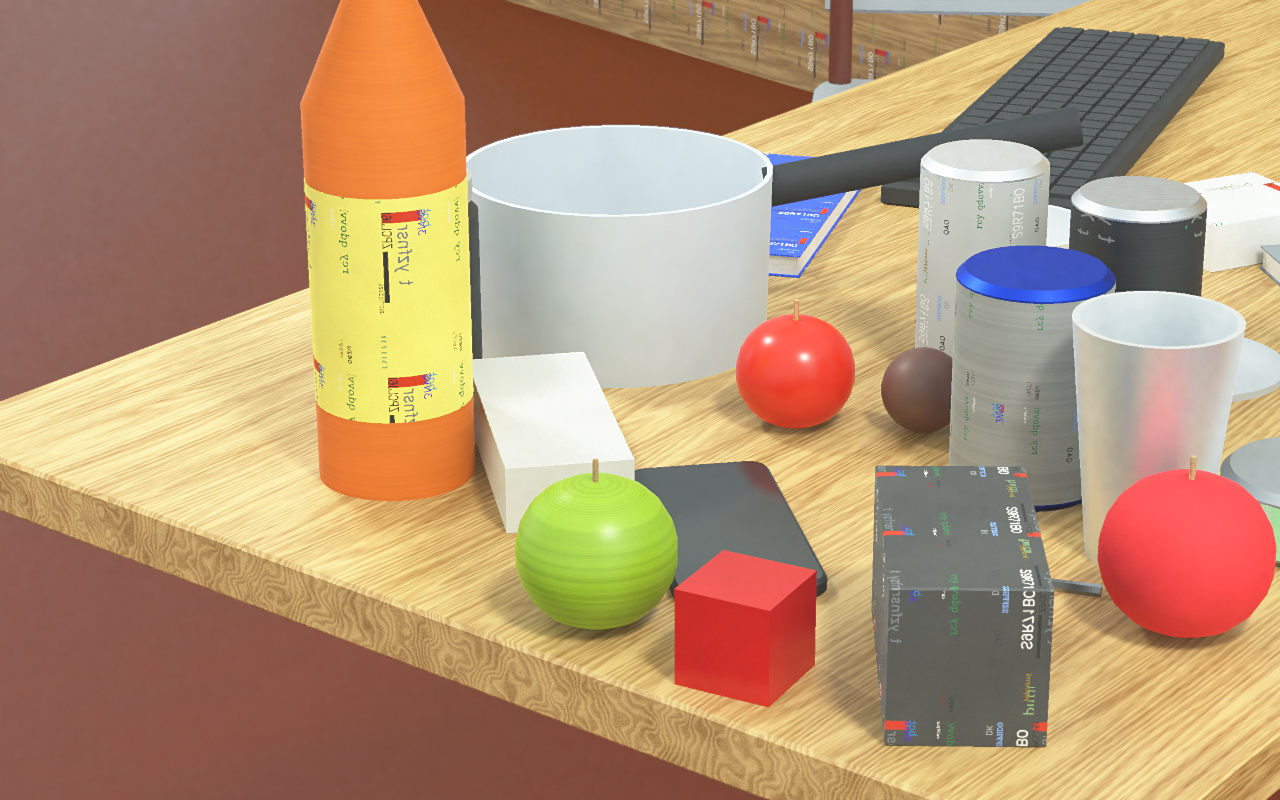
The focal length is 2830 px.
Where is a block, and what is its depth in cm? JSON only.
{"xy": [542, 427], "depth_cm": 134.5}
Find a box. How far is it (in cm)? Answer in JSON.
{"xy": [960, 607], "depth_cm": 109.5}
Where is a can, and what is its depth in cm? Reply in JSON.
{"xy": [1021, 364], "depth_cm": 130.1}
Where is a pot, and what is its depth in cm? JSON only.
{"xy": [661, 264], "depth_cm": 146.1}
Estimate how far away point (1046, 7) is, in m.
3.379
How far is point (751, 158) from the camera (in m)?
1.559
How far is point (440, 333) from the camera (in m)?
1.327
